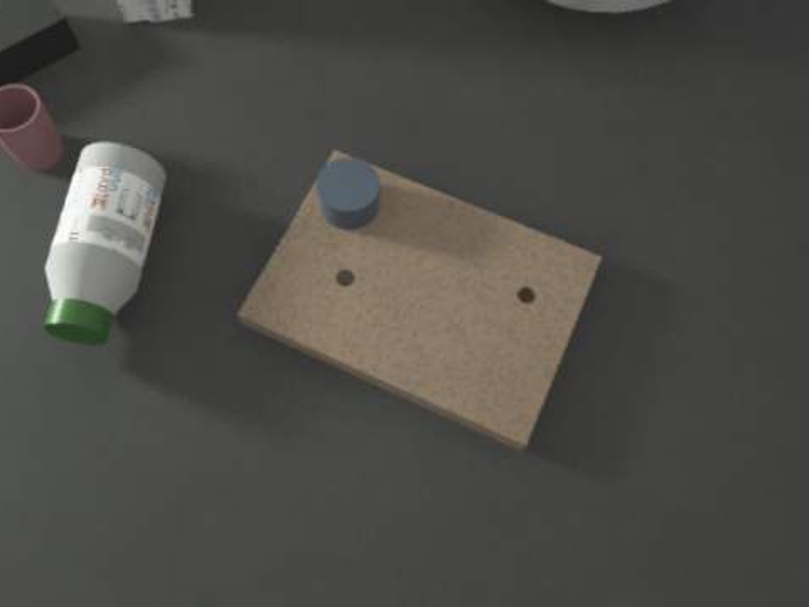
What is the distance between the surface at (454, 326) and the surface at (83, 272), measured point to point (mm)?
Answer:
185 mm
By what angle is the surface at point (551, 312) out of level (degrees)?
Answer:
0 degrees
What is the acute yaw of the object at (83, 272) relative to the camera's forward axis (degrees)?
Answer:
2 degrees
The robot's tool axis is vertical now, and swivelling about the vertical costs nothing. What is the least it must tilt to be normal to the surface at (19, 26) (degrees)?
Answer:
0 degrees
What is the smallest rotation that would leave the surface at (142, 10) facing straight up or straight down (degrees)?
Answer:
90 degrees
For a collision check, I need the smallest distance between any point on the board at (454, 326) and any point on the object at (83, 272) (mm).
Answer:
54 mm
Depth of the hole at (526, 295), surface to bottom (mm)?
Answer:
10 mm
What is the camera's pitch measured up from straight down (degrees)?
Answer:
24 degrees
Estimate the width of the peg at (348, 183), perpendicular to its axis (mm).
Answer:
33 mm
